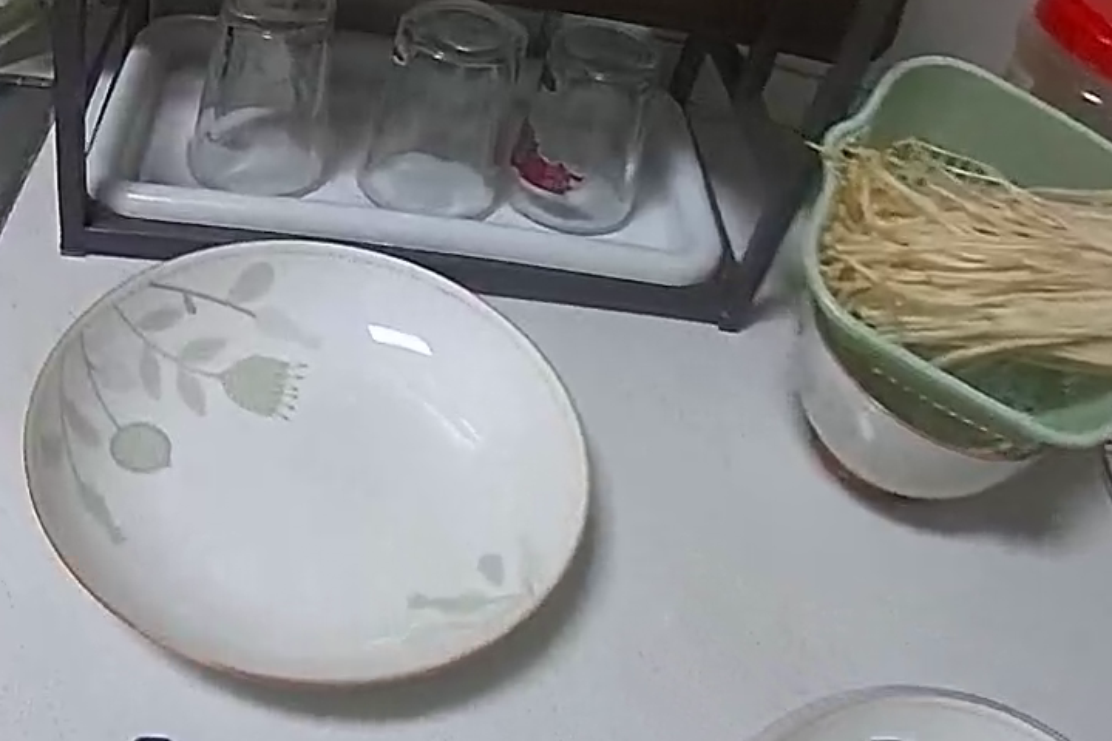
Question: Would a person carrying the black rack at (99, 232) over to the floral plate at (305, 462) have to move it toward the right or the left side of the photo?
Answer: right

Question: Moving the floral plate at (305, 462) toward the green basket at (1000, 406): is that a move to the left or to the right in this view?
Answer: right

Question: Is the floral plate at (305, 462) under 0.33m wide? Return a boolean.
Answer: True

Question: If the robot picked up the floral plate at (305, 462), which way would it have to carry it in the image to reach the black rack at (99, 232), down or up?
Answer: up

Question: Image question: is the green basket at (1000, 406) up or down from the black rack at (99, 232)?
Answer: down

